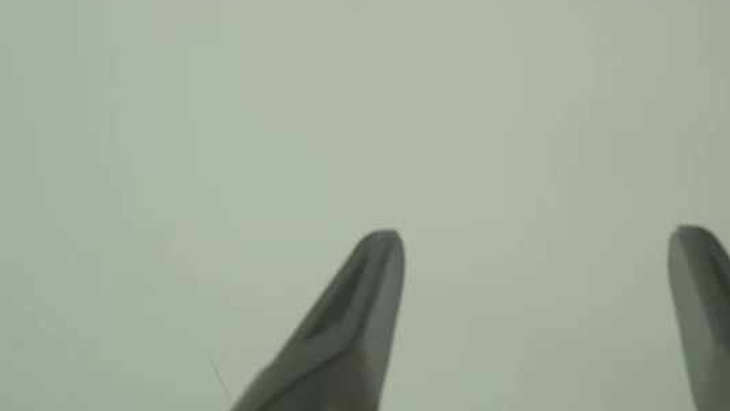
Q1. Find out if the spot at pixel (228, 89) is farther than 50 cm from the camera
A. Yes B. No
A1. A. Yes

Q2. Find out if the spot at pixel (557, 225) is farther than 120 cm from the camera
A. No B. Yes
A2. A. No

Q3. Find out if the spot at pixel (330, 27) is farther than 30 cm from the camera
A. Yes B. No
A3. A. Yes

Q4. Find out if the spot at pixel (288, 119) is farther than 40 cm from the camera
A. Yes B. No
A4. A. Yes

Q5. Find out if the spot at pixel (215, 226) is farther than 200 cm from the camera
A. No B. Yes
A5. A. No

Q6. Find out if the spot at pixel (614, 68) is farther than 40 cm from the camera
A. No B. Yes
A6. B. Yes

Q7. 170 cm: is the spot at pixel (480, 248) farther than that from the camera?
A. Yes B. No
A7. B. No

Q8. how far between the spot at pixel (614, 68) and the spot at pixel (330, 27)
A. 54.1 cm B. 29.4 cm
A8. B. 29.4 cm

